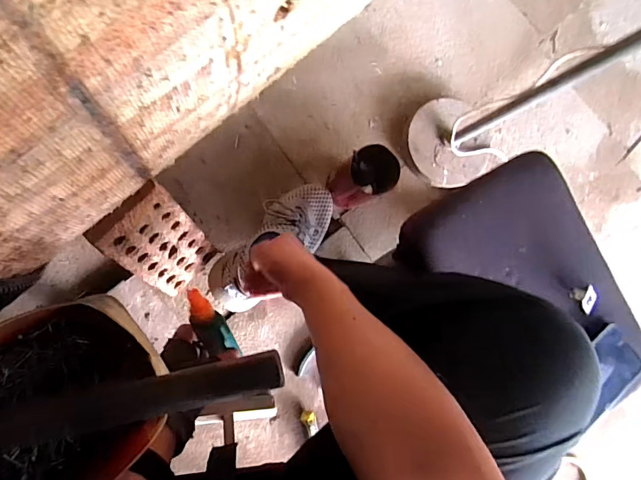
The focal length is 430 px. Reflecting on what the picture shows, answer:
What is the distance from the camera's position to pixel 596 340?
1.944 ft

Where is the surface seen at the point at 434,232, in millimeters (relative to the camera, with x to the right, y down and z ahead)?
(140, -9, 548)

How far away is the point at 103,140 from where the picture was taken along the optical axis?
0.26 m

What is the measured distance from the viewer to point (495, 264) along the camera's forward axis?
22.29 inches

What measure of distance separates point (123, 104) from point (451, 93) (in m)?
0.77

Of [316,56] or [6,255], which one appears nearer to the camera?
[6,255]

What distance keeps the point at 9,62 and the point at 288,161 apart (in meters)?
0.62

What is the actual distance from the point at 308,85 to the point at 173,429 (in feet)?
2.05

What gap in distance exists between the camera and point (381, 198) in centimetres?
82.0

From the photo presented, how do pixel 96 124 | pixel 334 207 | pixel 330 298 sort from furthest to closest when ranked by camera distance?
pixel 334 207
pixel 330 298
pixel 96 124

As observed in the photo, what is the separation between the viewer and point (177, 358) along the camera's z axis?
0.50 meters

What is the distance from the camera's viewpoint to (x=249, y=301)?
74.6 centimetres

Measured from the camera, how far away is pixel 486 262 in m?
0.56

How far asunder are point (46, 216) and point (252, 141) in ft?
1.73

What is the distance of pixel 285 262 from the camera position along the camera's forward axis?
1.602ft

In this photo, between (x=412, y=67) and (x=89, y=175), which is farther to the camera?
(x=412, y=67)

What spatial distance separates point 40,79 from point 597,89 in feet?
3.56

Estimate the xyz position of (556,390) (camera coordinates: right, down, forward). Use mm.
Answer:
(219, 142, 425)

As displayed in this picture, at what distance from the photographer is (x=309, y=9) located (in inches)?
13.07

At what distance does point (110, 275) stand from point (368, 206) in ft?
1.62

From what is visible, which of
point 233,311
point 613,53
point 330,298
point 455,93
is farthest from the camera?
point 455,93

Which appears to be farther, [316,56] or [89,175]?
[316,56]

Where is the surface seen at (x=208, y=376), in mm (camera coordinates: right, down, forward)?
(-77, 94, 288)
